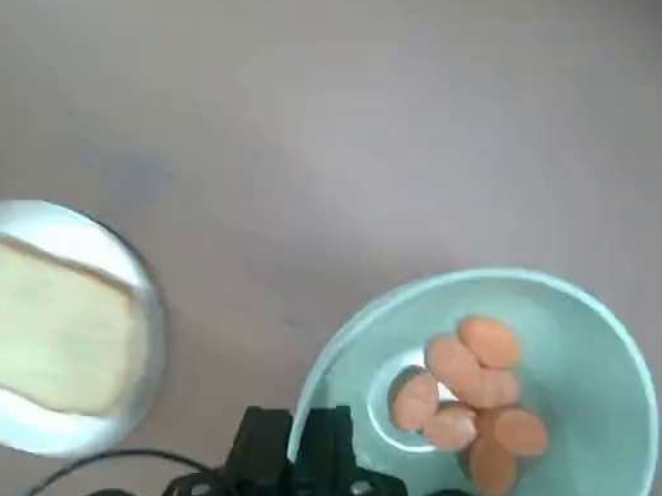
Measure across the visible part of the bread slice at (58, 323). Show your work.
Real size ≈ 10.9 cm
Edge pixels: (31, 400), (79, 265)
Apparent size = sqrt((79 - 31)^2 + (400 - 265)^2) = 143 px
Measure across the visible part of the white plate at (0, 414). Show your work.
Real size ≈ 19.2 cm
Edge pixels: (43, 201), (43, 454)
Apparent size = 454 - 201 = 253 px
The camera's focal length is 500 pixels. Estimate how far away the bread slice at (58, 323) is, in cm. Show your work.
Distance from the camera = focal length * real size / apparent size = 500 * 10.9 / 143 = 38.1 cm
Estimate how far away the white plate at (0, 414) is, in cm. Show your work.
Distance from the camera = focal length * real size / apparent size = 500 * 19.2 / 253 = 37.9 cm
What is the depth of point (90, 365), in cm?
35.9
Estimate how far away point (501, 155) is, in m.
0.312
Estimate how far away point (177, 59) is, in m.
0.359
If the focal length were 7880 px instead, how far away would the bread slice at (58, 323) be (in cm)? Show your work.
Distance from the camera = focal length * real size / apparent size = 7880 * 10.9 / 143 = 600.6 cm
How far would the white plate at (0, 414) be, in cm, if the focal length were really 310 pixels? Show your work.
Distance from the camera = focal length * real size / apparent size = 310 * 19.2 / 253 = 23.5 cm
